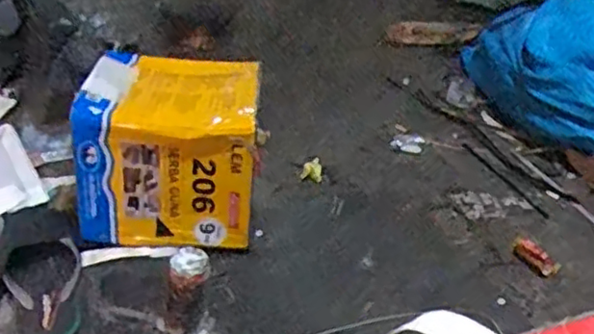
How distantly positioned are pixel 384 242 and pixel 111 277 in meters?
0.45

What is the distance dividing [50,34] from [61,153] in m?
0.44

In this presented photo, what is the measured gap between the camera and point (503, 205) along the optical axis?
1.20 meters

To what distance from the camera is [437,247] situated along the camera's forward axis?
112.9 centimetres

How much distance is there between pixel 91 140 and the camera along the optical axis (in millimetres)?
889

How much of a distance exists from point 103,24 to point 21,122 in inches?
14.87

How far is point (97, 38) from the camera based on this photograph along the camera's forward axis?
5.262 ft

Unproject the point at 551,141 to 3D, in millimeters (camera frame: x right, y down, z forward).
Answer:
(492, -48, 1281)

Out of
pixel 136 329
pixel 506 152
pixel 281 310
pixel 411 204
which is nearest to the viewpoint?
pixel 136 329

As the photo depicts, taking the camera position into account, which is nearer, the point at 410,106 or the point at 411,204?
the point at 411,204

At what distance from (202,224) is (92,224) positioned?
16.2 centimetres

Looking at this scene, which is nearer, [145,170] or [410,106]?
[145,170]

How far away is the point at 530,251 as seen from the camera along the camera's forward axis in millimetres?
1066

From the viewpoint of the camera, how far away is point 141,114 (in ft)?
3.13

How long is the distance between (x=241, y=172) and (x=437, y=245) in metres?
0.39

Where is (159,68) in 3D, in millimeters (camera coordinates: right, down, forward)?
(-208, -148, 1004)

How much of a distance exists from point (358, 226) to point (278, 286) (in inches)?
6.99

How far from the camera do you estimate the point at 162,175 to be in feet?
3.08

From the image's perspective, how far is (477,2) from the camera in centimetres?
212.2

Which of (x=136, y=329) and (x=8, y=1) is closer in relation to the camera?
(x=136, y=329)

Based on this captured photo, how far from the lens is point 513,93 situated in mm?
1340

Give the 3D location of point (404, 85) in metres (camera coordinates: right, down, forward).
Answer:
(0.256, -0.195, 1.577)

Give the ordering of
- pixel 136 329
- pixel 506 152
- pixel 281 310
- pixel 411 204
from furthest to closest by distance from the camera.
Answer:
1. pixel 506 152
2. pixel 411 204
3. pixel 281 310
4. pixel 136 329
